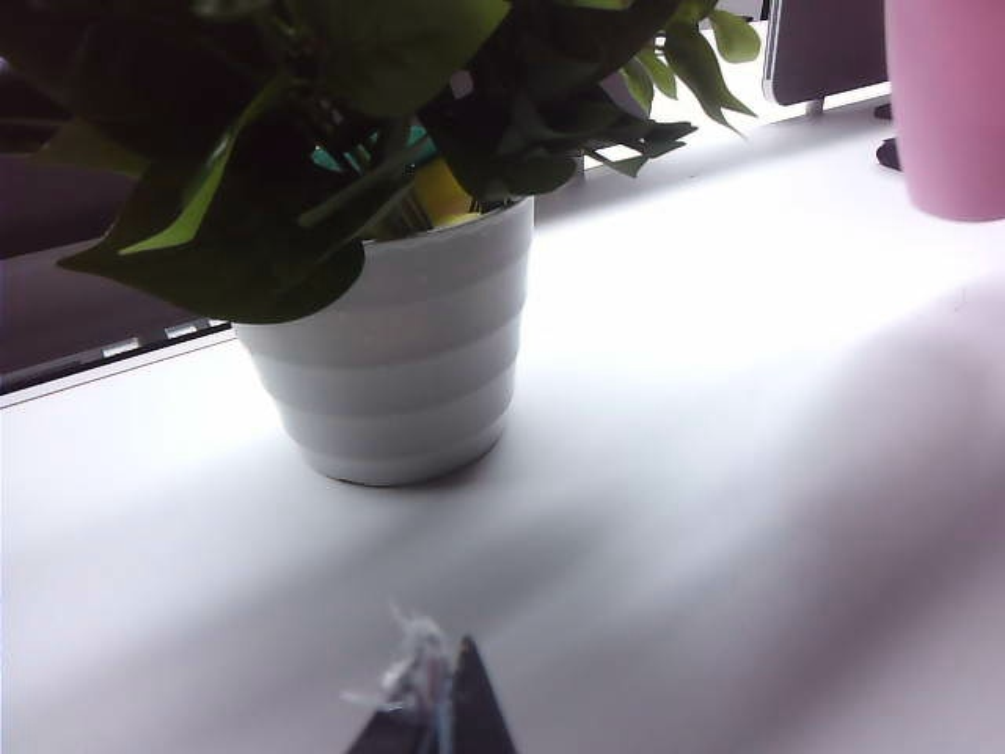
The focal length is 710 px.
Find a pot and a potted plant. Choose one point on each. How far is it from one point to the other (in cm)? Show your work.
Pot: pixel (388, 384), depth ≈ 30.2 cm
Potted plant: pixel (336, 157), depth ≈ 22.3 cm
Gap across the image ≈ 7.1 cm
Depth gap = 30.2 − 22.3 = 7.9 cm
Straight-line distance = √(gap across the image² + depth gap²) = √(7.1² + 7.9²) = 10.6 cm
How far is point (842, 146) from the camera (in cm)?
80.5
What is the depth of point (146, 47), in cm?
17.9
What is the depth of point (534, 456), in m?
0.355
